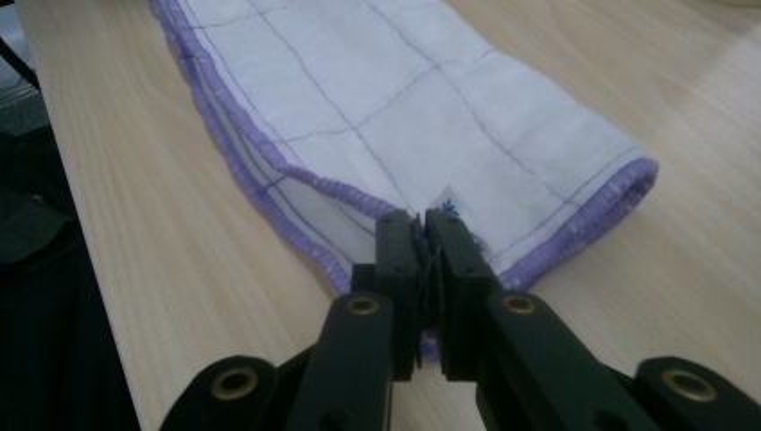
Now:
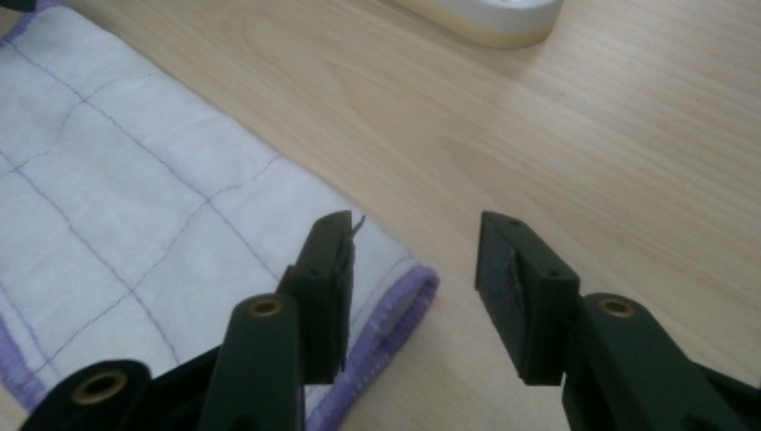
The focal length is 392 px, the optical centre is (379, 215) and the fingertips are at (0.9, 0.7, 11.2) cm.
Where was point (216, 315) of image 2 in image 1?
[436, 159]
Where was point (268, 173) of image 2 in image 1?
[490, 58]
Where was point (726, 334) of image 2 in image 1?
out of view
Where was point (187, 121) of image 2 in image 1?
[417, 0]
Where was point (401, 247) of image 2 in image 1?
[629, 137]
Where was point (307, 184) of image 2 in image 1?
[528, 73]
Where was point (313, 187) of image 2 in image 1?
[534, 77]
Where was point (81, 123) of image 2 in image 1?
out of view
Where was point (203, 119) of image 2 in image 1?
[431, 2]
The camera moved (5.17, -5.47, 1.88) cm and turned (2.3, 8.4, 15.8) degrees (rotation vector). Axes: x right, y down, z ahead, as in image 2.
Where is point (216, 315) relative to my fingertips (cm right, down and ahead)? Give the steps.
Match in image 1: (436, 159)
Lens distortion: small
Corrected for the turn = (436, 159) rotated by (-2.3, -8.4, -15.8) degrees = (364, 170)
Disparity in x = 364 - 216 = 148 px
Pixels from centre = 364 - 379 = -15 px
Depth = (focal length * move right - pixels from centre * move ahead) / disparity = (392 * 5.17 - (-15) * 1.88) / 148 = (2026.64 - (-28.2)) / 148 = 2054.84 / 148 = 13.9 cm
Right of the camera = (x - centre x) * depth / focal length = (216 - 379) * 13.9 / 392 = -5.8 cm
Down from the camera = (y - centre y) * depth / focal length = (315 - 215) * 13.9 / 392 = 3.5 cm
Offset = (right, down, depth) - fingertips = (-5.8, 3.5, 13.9) - (0.9, 0.7, 11.2) = (-6.7, 2.8, 2.7) cm
Between the fingers? no
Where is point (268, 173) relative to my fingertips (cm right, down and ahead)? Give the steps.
Match in image 1: (490, 58)
Lens distortion: small
Corrected for the turn = (490, 58) rotated by (-2.3, -8.4, -15.8) degrees = (387, 63)
Disparity in x = 387 - 268 = 119 px
Pixels from centre = 387 - 379 = 8 px
Depth = (focal length * move right - pixels from centre * move ahead) / disparity = (392 * 5.17 - 8 * 1.88) / 119 = (2026.64 - 15.04) / 119 = 2011.6 / 119 = 16.9 cm
Right of the camera = (x - centre x) * depth / focal length = (268 - 379) * 16.9 / 392 = -4.8 cm
Down from the camera = (y - centre y) * depth / focal length = (173 - 215) * 16.9 / 392 = -1.8 cm
Offset = (right, down, depth) - fingertips = (-4.8, -1.8, 16.9) - (0.9, 0.7, 11.2) = (-5.7, -2.5, 5.7) cm
Between the fingers? no
